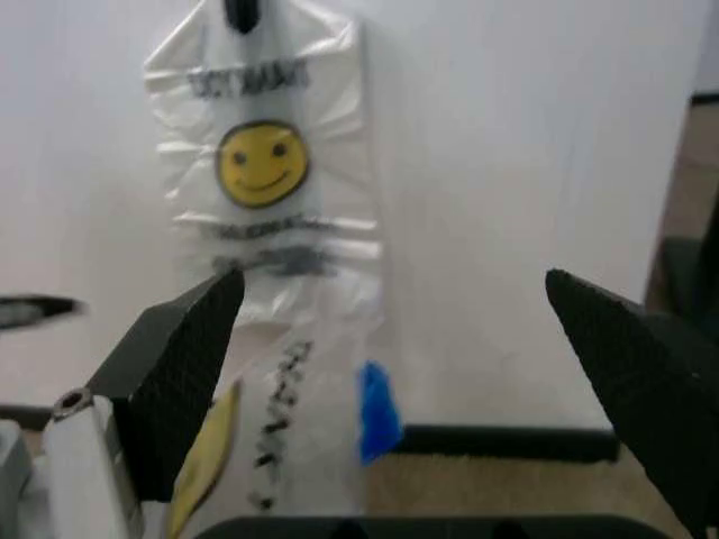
Say the depth of the surface at 516,185. 18.7in
At which pixel can you see the blue scrap, and how far away, in inches? 380,410, 14.8in
Of the surface at 389,359 and the surface at 546,35, which lies nearer to the camera? the surface at 546,35
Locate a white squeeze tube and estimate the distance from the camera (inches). No white squeeze tube in view, so I can't say.
